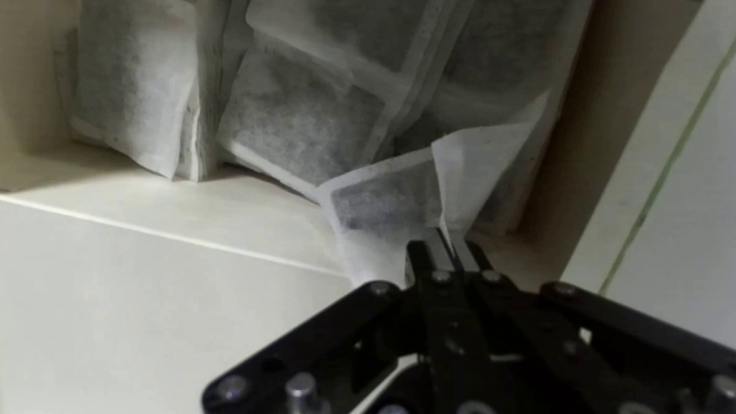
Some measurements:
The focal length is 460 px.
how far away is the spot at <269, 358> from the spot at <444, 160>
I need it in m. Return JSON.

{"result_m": 0.102}

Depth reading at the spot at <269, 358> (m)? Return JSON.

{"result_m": 0.093}

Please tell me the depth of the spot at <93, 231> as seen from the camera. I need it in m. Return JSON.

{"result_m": 0.162}

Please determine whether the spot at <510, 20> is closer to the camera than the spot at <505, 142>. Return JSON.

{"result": false}

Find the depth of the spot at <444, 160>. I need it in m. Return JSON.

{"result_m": 0.169}

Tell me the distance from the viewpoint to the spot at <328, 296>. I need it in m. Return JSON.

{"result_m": 0.170}

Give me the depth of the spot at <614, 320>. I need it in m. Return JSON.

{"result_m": 0.113}

